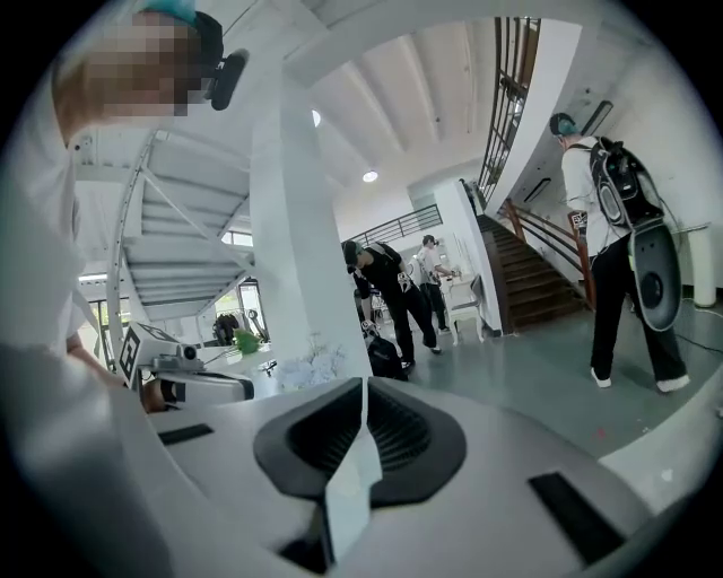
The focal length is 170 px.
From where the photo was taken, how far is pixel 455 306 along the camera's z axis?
231.4 centimetres

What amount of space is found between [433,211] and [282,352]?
6.084m

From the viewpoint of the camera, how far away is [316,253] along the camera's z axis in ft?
1.685

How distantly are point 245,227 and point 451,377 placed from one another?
654.2 cm

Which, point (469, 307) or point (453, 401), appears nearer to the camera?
point (453, 401)

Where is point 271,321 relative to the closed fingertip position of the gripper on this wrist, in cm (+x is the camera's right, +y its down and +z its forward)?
(-28.6, 4.1, 39.3)

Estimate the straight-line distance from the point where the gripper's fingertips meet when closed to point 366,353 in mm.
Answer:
554

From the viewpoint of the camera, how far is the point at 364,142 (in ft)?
14.056

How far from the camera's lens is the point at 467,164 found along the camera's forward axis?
14.807 feet

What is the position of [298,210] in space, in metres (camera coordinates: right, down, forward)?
(-0.200, -0.250, 0.476)

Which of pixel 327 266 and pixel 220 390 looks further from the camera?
pixel 327 266

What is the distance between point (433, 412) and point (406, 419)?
13mm

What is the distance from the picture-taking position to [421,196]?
5.327 m

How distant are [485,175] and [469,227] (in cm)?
383.2

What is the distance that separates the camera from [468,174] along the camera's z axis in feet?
15.077

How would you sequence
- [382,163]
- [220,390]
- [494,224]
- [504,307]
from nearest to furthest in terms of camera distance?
[220,390]
[504,307]
[494,224]
[382,163]

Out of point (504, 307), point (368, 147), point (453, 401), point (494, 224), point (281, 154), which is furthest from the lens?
point (368, 147)

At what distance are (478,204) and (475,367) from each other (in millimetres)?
5548

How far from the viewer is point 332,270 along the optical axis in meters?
0.565

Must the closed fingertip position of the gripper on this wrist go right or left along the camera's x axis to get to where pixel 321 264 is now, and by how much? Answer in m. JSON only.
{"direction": "left", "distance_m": 0.126}

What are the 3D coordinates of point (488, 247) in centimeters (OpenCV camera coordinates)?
(148.4, -52.4, 173.6)

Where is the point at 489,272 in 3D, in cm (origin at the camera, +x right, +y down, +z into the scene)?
(150.0, -22.7, 176.1)

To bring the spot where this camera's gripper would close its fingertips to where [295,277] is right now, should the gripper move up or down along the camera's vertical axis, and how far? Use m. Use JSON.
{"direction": "up", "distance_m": 0.091}

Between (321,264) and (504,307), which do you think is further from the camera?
(504,307)

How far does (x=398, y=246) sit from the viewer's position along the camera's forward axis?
5.613 metres

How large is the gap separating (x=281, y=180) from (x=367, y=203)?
235.38 inches

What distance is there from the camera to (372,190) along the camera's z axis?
5.540m
